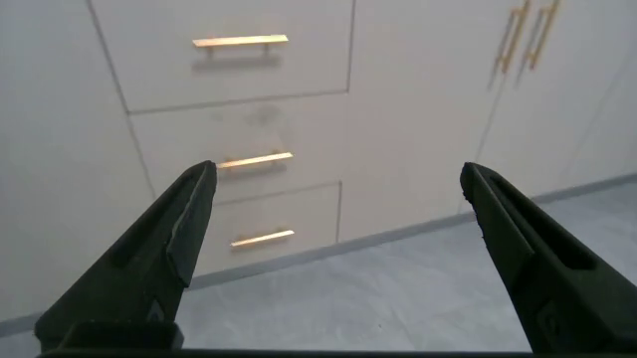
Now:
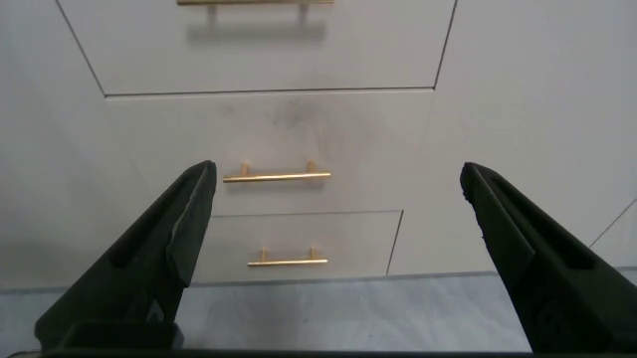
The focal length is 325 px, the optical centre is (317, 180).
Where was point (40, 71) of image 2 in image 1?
[83, 99]
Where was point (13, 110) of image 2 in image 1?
[52, 132]
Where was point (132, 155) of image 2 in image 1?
[143, 160]
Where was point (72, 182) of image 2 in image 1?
[85, 192]
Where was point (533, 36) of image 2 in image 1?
[392, 56]
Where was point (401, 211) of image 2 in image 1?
[339, 183]
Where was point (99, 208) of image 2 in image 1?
[104, 215]
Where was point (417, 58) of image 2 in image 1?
[333, 72]
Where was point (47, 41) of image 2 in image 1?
[95, 77]
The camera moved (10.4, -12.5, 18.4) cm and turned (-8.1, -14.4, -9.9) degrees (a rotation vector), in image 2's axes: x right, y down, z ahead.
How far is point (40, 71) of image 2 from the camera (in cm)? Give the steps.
Match in image 1: (83, 99)
Lens distortion: small
Corrected for the turn = (83, 99) rotated by (8.1, 14.4, 9.9) degrees = (200, 32)
Shift in x = 200 - 40 = 160 px
Pixels from centre = 200 - 317 = -117 px
Depth = (focal length × move right - pixels from centre × move ahead) / shift = (325 × 10.4 - (-117) × 18.4) / 160 = (3380 - (-2152.8)) / 160 = 5532.8 / 160 = 34.6 cm
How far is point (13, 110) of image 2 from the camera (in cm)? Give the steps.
Match in image 1: (52, 132)
Lens distortion: small
Corrected for the turn = (52, 132) rotated by (8.1, 14.4, 9.9) degrees = (174, 61)
Shift in x = 174 - 13 = 161 px
Pixels from centre = 174 - 317 = -143 px
Depth = (focal length × move right - pixels from centre × move ahead) / shift = (325 × 10.4 - (-143) × 18.4) / 161 = (3380 - (-2631.2)) / 161 = 6011.2 / 161 = 37.3 cm
